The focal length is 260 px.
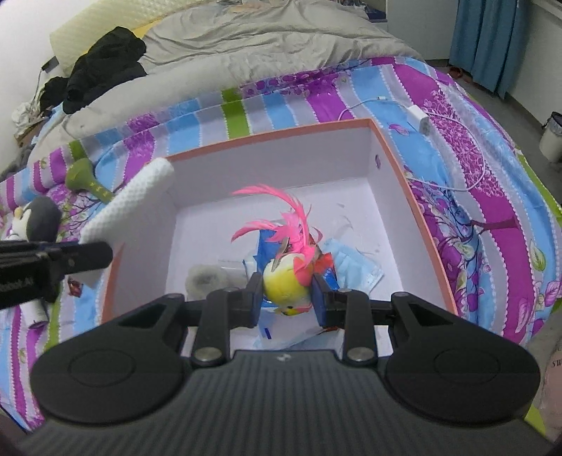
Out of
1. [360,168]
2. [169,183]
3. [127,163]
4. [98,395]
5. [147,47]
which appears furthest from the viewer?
[147,47]

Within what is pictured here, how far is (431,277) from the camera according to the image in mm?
216

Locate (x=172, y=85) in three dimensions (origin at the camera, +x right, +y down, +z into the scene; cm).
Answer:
(-29.1, -33.8, 56.7)

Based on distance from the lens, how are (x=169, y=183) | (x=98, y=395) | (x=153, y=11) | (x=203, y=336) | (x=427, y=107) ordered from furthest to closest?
1. (x=153, y=11)
2. (x=427, y=107)
3. (x=169, y=183)
4. (x=203, y=336)
5. (x=98, y=395)

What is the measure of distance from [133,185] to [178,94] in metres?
0.512

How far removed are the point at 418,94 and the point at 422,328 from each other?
602mm

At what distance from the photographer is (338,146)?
36.2 cm

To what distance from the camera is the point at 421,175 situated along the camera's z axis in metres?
0.403

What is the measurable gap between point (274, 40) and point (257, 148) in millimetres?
541

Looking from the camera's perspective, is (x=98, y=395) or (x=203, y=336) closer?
(x=98, y=395)

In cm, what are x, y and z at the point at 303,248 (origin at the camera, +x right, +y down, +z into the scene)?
(1.0, 1.8, 14.6)

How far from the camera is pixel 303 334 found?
259 mm

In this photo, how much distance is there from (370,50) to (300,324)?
0.727m

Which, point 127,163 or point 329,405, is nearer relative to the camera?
point 329,405

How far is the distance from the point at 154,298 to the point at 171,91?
508 mm

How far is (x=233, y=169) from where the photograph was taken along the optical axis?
383 millimetres

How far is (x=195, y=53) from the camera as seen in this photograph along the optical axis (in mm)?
751

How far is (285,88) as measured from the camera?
1.861 feet

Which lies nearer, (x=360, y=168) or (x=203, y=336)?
(x=203, y=336)

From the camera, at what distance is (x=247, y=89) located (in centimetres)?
57.7

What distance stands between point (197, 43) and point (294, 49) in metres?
0.395

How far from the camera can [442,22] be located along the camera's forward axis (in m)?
1.322

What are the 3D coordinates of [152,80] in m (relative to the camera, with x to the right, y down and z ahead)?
(-0.375, -0.383, 0.593)
